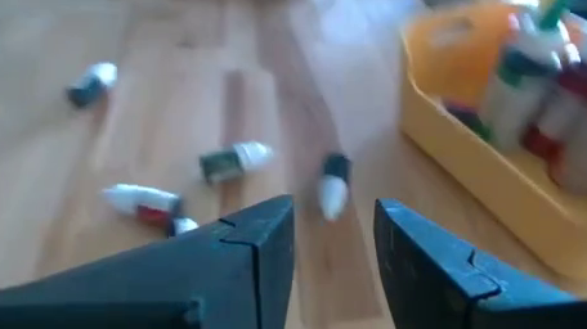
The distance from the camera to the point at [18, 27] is 403 millimeters.
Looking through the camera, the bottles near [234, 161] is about 280 millimeters away.
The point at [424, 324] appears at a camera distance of 76 millimeters.
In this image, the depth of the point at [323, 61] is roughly 394 millimeters.
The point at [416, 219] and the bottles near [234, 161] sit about 201 millimeters from each other.
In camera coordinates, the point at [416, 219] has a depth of 91 millimeters.
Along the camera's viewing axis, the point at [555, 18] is 253 millimeters out.
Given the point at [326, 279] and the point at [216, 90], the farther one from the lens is the point at [216, 90].
